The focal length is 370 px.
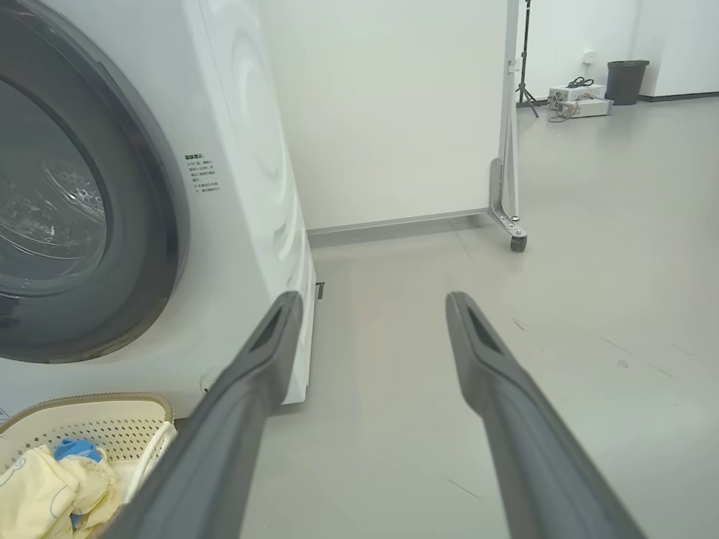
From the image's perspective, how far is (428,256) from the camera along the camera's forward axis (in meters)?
1.119

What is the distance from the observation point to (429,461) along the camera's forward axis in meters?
0.551

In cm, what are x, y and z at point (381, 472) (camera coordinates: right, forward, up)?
(3.4, 54.5, -31.4)

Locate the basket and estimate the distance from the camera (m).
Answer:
(105, 427), 0.570 m

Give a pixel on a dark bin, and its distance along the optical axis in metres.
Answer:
(625,81), 2.462 metres

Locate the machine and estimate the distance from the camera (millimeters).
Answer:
(246, 186), 479 millimeters

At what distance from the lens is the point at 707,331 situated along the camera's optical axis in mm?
713

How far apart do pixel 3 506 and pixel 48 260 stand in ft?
1.068

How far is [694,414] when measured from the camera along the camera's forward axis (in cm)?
56.1

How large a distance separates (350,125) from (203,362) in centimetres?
72.7

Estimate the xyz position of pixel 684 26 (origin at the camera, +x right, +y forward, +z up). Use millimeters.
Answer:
(1978, 2227, 1482)

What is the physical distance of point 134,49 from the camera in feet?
1.235

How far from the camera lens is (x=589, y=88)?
101.51 inches

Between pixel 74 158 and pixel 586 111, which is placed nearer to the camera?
pixel 74 158

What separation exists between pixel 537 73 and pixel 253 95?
2.947 meters

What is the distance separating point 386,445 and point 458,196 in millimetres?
804

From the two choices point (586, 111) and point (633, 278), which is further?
point (586, 111)

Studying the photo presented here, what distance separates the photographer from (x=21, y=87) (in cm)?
36.6

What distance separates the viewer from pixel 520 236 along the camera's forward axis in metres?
1.044

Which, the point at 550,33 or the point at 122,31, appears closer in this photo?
the point at 122,31
